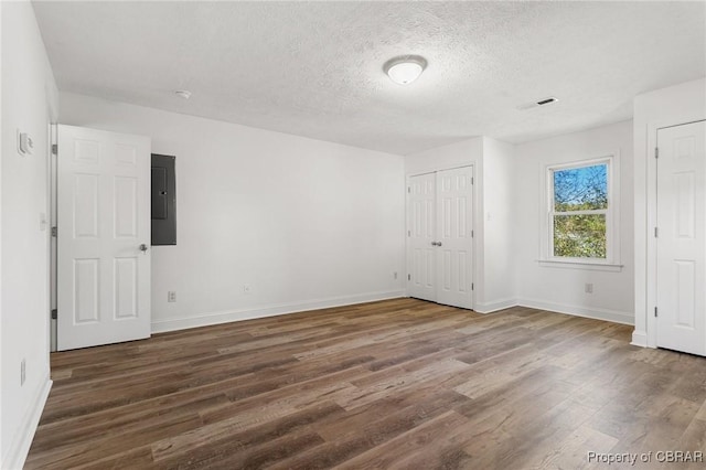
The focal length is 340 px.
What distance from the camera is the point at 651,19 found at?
226 centimetres

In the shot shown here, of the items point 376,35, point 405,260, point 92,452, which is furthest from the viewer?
point 405,260

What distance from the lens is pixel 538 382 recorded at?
2.60m

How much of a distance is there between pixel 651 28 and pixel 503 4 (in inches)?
44.3

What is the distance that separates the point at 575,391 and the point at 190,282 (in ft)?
13.0

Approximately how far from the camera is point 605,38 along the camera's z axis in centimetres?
247

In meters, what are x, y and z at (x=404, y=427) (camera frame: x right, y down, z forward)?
(0.30, 1.11, 1.99)

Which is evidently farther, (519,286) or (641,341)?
(519,286)

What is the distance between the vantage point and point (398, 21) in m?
2.30

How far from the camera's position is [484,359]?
309 cm

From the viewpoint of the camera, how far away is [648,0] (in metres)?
2.09

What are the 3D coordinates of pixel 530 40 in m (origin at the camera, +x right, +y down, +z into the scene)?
(1.30, -1.43, 2.53)

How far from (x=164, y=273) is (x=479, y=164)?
4403mm

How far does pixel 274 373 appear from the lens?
9.10 feet

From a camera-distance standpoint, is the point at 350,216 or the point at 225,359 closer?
the point at 225,359

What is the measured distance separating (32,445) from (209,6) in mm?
2702

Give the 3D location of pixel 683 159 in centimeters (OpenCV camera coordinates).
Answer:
(308, -70, 321)

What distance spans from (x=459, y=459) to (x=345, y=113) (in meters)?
3.55

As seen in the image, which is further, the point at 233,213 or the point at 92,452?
the point at 233,213

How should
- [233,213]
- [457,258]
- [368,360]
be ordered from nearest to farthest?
[368,360]
[233,213]
[457,258]

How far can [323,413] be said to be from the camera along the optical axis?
2.15 meters

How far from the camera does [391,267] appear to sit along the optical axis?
6.11 metres

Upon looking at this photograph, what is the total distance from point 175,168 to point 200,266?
1205mm
